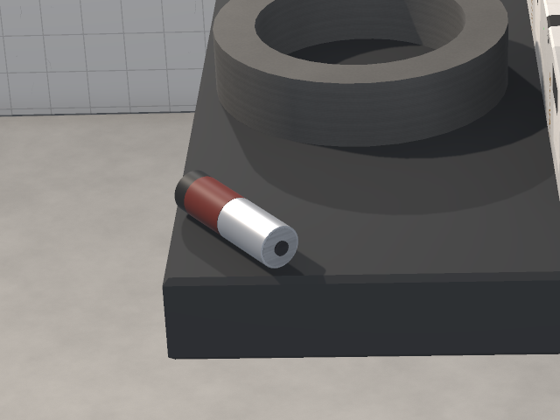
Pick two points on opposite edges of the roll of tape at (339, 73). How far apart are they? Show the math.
True size ≈ 10.4 cm
Edge pixels: (215, 73), (507, 73)
Size in the image = 507 − 215 = 292 px
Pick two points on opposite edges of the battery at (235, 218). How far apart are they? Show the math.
True size ≈ 1.4 cm
Edge pixels: (224, 236), (248, 201)
Size in the image = √((248 − 224)² + (236 − 201)²) = 42 px
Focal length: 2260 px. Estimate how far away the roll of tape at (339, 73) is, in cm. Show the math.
Depth = focal length × true size / size in the image = 2260 × 10.4 / 292 = 80.5 cm
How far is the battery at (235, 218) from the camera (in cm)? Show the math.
Depth = focal length × true size / size in the image = 2260 × 1.4 / 42 = 75.3 cm
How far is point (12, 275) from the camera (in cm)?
241.6
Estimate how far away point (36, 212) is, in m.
2.54
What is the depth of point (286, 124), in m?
0.78
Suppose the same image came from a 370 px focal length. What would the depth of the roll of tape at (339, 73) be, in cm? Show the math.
Depth = focal length × true size / size in the image = 370 × 10.4 / 292 = 13.2 cm
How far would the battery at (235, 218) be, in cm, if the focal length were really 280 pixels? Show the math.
Depth = focal length × true size / size in the image = 280 × 1.4 / 42 = 9.3 cm
